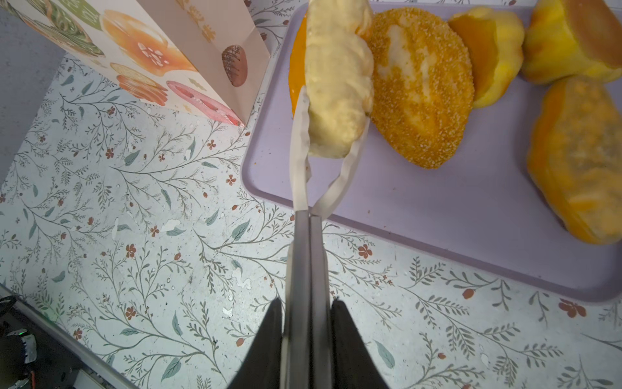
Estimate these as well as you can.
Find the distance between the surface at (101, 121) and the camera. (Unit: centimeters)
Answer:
Approx. 38.0 cm
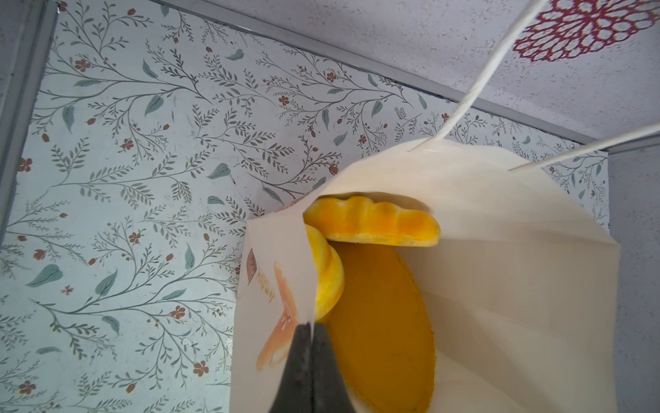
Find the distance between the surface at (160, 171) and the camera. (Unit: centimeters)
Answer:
Approx. 31.1 cm
